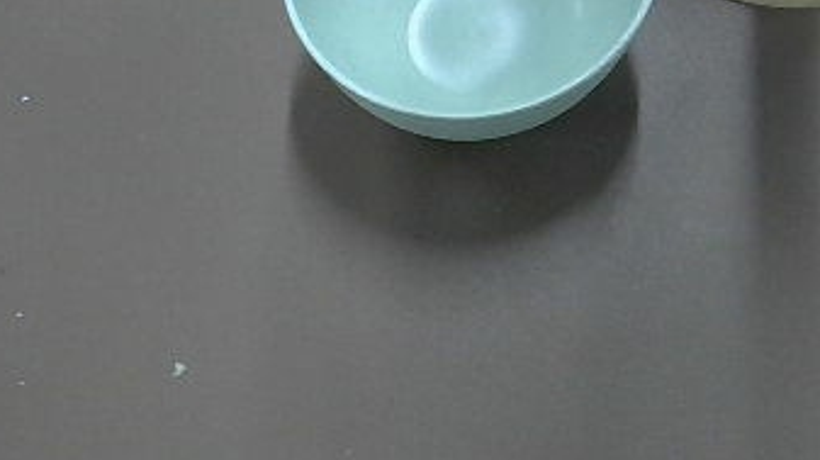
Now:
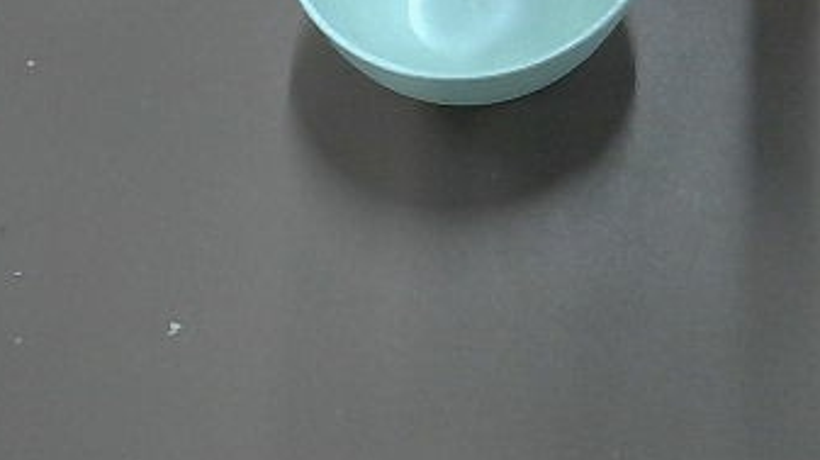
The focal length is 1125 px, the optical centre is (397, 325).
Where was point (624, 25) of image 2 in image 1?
[626, 56]
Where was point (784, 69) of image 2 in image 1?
[787, 96]
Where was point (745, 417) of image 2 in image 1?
[756, 451]
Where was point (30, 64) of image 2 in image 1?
[24, 99]
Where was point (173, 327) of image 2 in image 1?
[178, 367]
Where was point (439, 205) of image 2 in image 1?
[443, 240]
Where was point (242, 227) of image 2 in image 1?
[244, 265]
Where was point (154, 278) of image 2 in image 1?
[157, 318]
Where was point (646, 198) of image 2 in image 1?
[651, 230]
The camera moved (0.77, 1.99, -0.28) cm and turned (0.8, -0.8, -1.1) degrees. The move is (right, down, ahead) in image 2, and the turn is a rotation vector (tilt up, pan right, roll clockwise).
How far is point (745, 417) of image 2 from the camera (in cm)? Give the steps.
Same point in image 1: (756, 451)
Lens distortion: small
Without the rotation = (756, 451) rotated by (-0.8, 0.8, 1.1) degrees = (771, 475)
Shift in y = 475 − 417 = 58 px
Pixels from centre = 475 − 325 = 150 px
Depth = (focal length × move down − pixels from centre × move ahead) / shift = (1125 × 1.99 − 150 × (-0.28)) / 58 = (2238.75 − (-42)) / 58 = 2280.75 / 58 = 39.3 cm
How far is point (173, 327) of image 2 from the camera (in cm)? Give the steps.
Same point in image 1: (178, 367)
Lens distortion: small
Without the rotation = (178, 367) rotated by (-0.8, 0.8, 1.1) degrees = (193, 379)
Shift in y = 379 − 327 = 52 px
Pixels from centre = 379 − 325 = 54 px
Depth = (focal length × move down − pixels from centre × move ahead) / shift = (1125 × 1.99 − 54 × (-0.28)) / 52 = (2238.75 − (-15.12)) / 52 = 2253.87 / 52 = 43.3 cm
